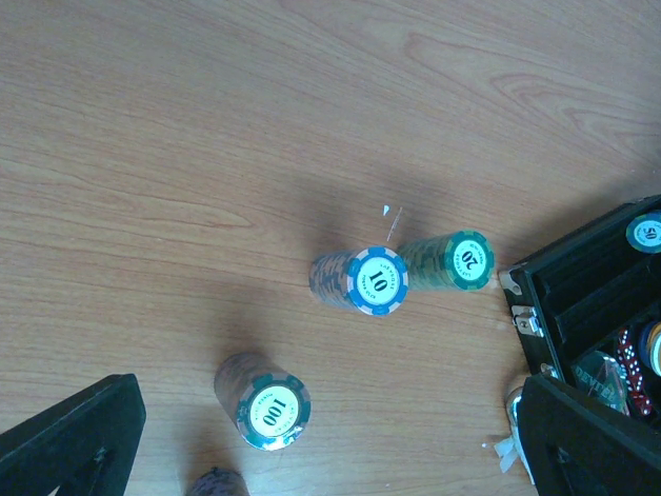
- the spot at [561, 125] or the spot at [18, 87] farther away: The spot at [561, 125].
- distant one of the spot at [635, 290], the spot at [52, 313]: The spot at [635, 290].
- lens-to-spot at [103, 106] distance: 25.0cm.
